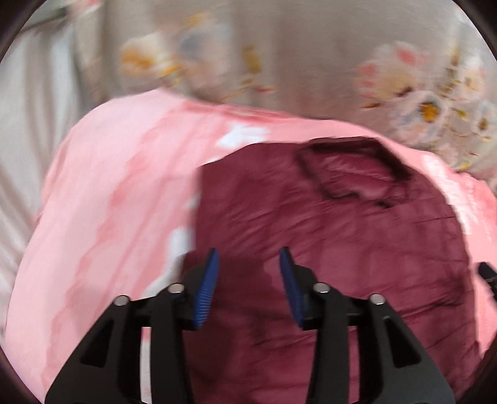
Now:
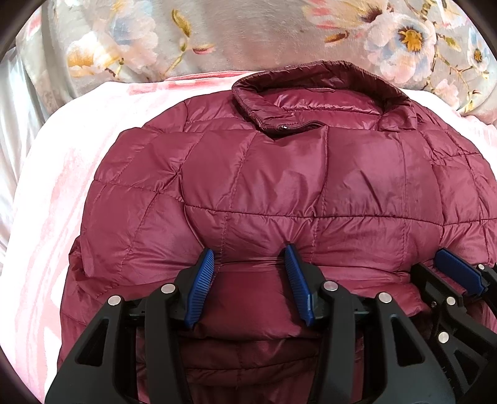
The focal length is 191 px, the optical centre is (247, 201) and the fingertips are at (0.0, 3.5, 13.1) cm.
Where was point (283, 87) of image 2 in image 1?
[331, 150]
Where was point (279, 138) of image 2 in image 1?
[329, 198]
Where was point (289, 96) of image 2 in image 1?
[335, 159]
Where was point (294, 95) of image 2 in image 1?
[339, 159]
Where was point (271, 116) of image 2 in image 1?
[327, 180]
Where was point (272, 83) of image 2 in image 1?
[325, 147]
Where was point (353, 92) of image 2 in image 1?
[377, 160]
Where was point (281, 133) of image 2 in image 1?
[332, 196]
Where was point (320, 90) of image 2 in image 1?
[356, 156]
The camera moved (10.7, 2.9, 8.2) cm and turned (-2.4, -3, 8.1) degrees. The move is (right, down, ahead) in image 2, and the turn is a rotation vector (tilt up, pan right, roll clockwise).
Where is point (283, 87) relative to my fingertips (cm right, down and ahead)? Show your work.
In image 1: (331, 150)
Lens distortion: too large to triangulate
Depth by eye: about 22.8 cm
Right of the camera: about 4.9 cm
Down from the camera: about -15.9 cm
Offset = (right, down, depth) - fingertips = (4.9, -15.9, 22.8) - (0.0, 3.5, 13.1) = (4.9, -19.4, 9.7) cm
Between the fingers? no
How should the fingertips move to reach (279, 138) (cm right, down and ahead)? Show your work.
In image 1: (329, 198)
Lens distortion: too large to triangulate
Depth by eye: about 17.9 cm
Right of the camera: about 3.1 cm
Down from the camera: about -6.3 cm
Offset = (right, down, depth) - fingertips = (3.1, -6.3, 17.9) - (0.0, 3.5, 13.1) = (3.1, -9.8, 4.8) cm
Between the fingers? no
